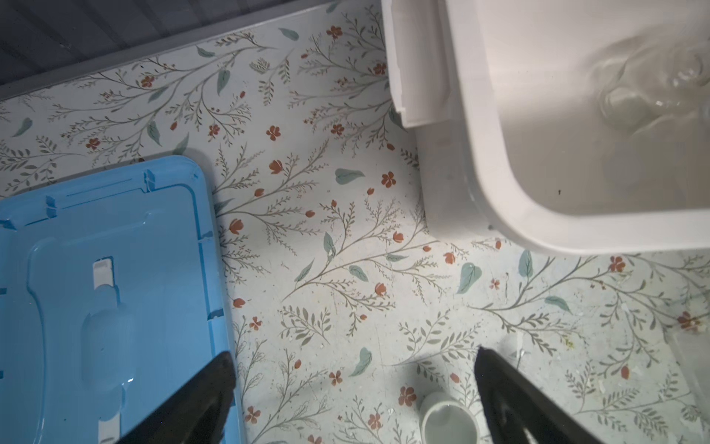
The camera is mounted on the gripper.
**Question:** Seen in this image, does the gripper lie right or left of the white bin @ (496,156)?
**Answer:** left

**Question:** Which horizontal direction does the white bin @ (496,156) take toward the blue lid in this image, right or left?
**Answer:** left

**Question:** The blue lid stays put while the white bin @ (496,156) is moved to it. Is that move closer to the camera or farther from the camera?
**Answer:** farther

**Question:** For the gripper to avoid the white bin @ (496,156), is the correct image-space direction down or up?
**Answer:** down

**Question:** Hey, in this wrist-cam shot, is the blue lid down or up from the white bin @ (496,156)?
**Answer:** down

